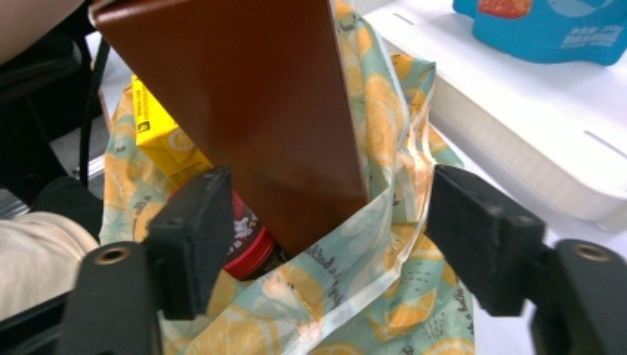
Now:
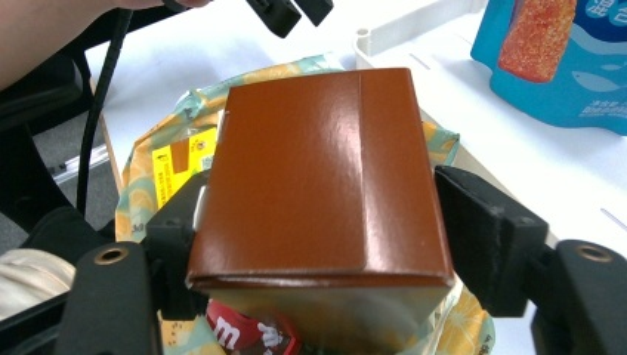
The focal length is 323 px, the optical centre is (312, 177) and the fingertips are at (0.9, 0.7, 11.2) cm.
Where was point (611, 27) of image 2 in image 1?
out of view
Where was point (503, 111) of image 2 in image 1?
[488, 56]
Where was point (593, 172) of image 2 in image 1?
[578, 102]
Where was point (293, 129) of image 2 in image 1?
out of view
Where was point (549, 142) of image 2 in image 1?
[534, 79]
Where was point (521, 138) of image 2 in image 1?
[505, 77]
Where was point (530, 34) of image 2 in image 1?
out of view
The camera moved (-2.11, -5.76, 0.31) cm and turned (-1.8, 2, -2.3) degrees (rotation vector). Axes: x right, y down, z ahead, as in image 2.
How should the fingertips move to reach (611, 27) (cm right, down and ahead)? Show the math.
Match in image 1: out of view, so can't triangulate
Estimated depth: about 21.9 cm
Right of the camera = (x - centre x) * depth / focal length = (611 - 312) * 21.9 / 323 = 20.3 cm
Down from the camera = (y - centre y) * depth / focal length = (27 - 177) * 21.9 / 323 = -10.2 cm
From the fingertips = (right, down, depth) - fingertips = (20.3, -10.2, 21.9) - (0.9, 0.7, 11.2) = (19.4, -10.9, 10.7) cm
Between the fingers? no
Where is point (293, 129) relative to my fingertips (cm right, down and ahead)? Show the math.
Match in image 1: out of view, so can't triangulate
Estimated depth: about 8.5 cm
Right of the camera = (x - centre x) * depth / focal length = (293 - 312) * 8.5 / 323 = -0.5 cm
Down from the camera = (y - centre y) * depth / focal length = (129 - 177) * 8.5 / 323 = -1.3 cm
From the fingertips = (right, down, depth) - fingertips = (-0.5, -1.3, 8.5) - (0.9, 0.7, 11.2) = (-1.4, -2.0, -2.7) cm
Between the fingers? no
